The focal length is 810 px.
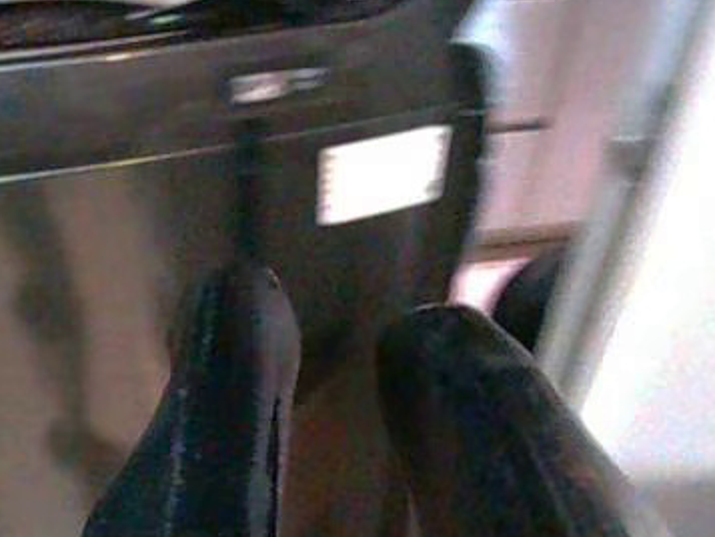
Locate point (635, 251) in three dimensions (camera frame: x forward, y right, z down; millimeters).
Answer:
(364, 120, -7)

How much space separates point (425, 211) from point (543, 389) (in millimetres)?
345

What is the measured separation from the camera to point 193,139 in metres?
0.35

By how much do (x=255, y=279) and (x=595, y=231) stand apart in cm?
30.1

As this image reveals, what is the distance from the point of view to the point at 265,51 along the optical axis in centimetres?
33.9

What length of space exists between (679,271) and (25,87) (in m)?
0.32

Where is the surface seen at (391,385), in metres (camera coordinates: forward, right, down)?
(0.094, 0.004, 0.014)

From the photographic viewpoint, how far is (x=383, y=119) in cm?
37.9

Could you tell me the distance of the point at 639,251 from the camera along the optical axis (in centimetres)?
36.4

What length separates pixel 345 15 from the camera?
0.35 meters

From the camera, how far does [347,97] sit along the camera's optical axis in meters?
0.37

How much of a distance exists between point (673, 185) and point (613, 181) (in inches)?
1.60

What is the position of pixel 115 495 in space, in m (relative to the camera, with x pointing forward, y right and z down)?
(0.064, -0.020, 0.018)

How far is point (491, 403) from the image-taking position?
72 millimetres

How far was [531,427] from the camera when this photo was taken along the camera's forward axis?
0.228 feet

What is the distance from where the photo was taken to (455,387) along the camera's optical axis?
7.5 centimetres
